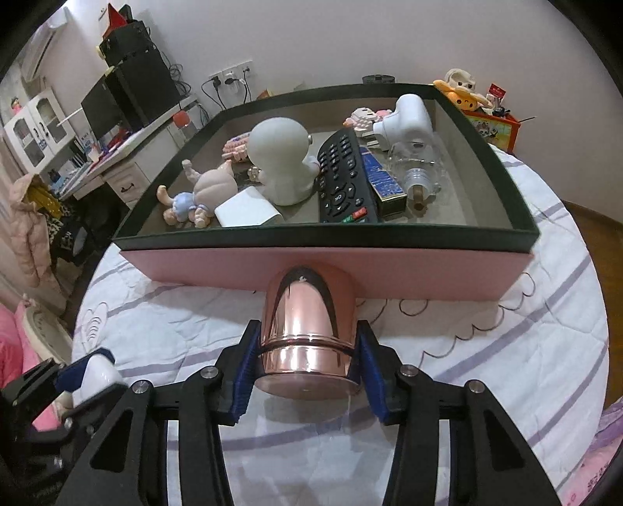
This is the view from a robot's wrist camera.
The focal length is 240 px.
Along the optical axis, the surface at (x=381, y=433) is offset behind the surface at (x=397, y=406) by 1.2 inches.
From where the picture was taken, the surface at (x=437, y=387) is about 2.7 inches away.
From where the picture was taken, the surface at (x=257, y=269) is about 5.3 inches away.
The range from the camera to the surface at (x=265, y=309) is 4.6 inches.
